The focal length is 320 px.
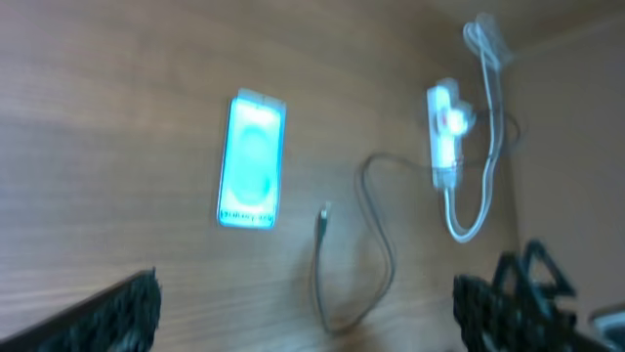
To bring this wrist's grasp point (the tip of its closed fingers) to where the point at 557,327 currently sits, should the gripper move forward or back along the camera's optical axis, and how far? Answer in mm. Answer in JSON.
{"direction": "back", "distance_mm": 32}

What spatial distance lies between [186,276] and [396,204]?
356 millimetres

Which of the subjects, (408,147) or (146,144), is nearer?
(146,144)

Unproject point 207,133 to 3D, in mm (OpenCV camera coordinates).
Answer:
(-115, -47, 345)

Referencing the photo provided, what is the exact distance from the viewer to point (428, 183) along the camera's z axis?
1.995 feet

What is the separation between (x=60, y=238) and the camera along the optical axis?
256 millimetres

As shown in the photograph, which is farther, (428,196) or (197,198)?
(428,196)

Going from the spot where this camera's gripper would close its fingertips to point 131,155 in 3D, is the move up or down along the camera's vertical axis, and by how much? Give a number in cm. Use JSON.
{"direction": "up", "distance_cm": 5.3}

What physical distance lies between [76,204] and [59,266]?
5.1 cm

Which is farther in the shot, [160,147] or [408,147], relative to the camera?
[408,147]

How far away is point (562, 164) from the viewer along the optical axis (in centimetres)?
80.1

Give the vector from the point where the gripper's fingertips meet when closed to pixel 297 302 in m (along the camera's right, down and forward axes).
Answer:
(-0.019, 0.123, 0.298)

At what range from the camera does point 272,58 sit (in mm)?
412

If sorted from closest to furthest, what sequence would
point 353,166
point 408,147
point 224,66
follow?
point 224,66
point 353,166
point 408,147

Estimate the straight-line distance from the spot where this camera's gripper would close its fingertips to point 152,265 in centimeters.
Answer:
25.6

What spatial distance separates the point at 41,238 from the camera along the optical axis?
0.249 m

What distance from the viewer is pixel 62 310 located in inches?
9.91

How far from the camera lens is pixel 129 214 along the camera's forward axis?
11.39 inches

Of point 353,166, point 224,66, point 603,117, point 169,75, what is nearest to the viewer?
point 169,75

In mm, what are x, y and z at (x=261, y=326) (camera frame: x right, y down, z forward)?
(-59, 169, 358)

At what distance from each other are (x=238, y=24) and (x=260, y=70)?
2.33 inches

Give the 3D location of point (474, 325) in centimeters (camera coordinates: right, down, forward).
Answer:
(4.5, 4.2, 8.8)

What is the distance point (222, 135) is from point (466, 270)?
1.904ft

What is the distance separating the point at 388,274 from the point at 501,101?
2.253 feet

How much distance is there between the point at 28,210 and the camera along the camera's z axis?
0.246m

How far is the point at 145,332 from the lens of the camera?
0.286 ft

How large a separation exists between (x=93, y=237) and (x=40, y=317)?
6.7 cm
